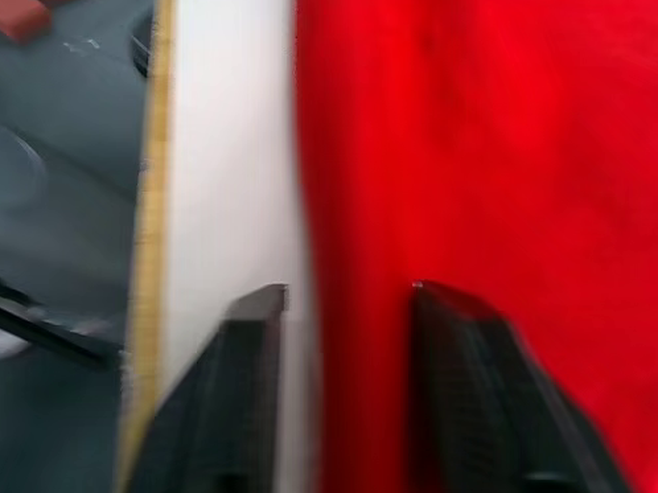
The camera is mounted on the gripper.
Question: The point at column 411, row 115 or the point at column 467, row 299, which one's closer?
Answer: The point at column 467, row 299.

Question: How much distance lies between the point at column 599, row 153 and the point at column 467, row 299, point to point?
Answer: 5.9 centimetres.

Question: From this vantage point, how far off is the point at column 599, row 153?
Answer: 11.7 centimetres.

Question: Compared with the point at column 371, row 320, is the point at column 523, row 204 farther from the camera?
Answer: Yep.

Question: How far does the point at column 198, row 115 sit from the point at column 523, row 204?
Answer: 7.8 centimetres.

